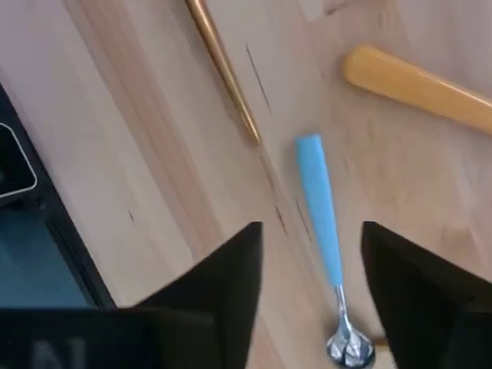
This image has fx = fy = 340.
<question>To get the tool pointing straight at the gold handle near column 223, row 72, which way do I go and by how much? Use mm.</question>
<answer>Translate 46 mm to the left and 47 mm up.</answer>
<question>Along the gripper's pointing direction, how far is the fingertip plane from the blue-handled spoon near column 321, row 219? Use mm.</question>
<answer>About 71 mm.</answer>
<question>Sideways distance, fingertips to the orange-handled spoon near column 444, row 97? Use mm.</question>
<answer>About 66 mm to the right, I think.</answer>
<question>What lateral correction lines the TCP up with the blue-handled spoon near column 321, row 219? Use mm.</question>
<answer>Maybe 8 mm to the right.</answer>
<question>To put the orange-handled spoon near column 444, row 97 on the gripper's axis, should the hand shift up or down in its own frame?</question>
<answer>For pointing at the orange-handled spoon near column 444, row 97, the required vertical shift in gripper coordinates is up.</answer>
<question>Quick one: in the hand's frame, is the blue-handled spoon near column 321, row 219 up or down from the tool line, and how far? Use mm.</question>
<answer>For the arm to point straight at the blue-handled spoon near column 321, row 219, its up/down shift in the gripper frame is 30 mm down.</answer>
